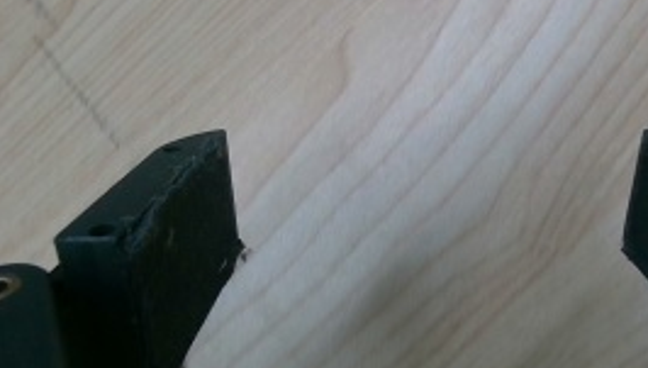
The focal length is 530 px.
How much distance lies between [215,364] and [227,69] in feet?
0.282

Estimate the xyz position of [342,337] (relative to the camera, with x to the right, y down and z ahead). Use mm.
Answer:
(5, 37, 130)

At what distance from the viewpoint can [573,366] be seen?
110 millimetres

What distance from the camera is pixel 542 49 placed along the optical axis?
0.438ft

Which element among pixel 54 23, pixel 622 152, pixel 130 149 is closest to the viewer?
pixel 622 152

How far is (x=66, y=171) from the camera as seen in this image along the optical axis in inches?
6.96

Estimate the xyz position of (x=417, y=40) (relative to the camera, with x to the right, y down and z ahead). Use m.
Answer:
(0.027, -0.041, 0.147)

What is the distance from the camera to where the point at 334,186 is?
0.468 feet

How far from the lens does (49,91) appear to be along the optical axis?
191 mm

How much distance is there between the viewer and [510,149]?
129 millimetres

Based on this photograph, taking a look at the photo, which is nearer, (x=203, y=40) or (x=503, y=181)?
(x=503, y=181)

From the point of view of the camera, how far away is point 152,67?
179 millimetres

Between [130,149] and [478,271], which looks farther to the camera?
[130,149]

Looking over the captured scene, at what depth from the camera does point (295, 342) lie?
0.134m

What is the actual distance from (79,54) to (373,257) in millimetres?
128

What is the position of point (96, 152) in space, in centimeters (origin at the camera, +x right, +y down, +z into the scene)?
(-7.0, -1.0, 17.5)

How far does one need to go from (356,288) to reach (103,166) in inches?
3.57

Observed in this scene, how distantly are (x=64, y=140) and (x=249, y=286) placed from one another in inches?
3.34

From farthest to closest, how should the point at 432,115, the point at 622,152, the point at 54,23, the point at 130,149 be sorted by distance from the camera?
the point at 54,23, the point at 130,149, the point at 432,115, the point at 622,152

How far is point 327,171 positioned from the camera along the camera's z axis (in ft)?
0.475

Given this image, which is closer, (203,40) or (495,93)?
(495,93)

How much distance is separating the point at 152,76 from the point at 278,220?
0.227 feet
